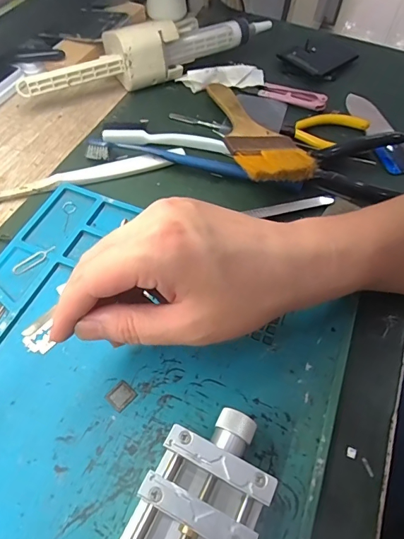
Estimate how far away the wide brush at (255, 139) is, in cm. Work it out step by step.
Edge pixels: (206, 88), (312, 176)
Actual span parallel to the image plane ~ 12.4 cm
Span in the image = sqrt((312 - 206)**2 + (176 - 88)**2) = 138 px
Focal length ~ 400 px
Distance = focal length * actual span / span in the image = 400 * 12.4 / 138 = 35.9 cm
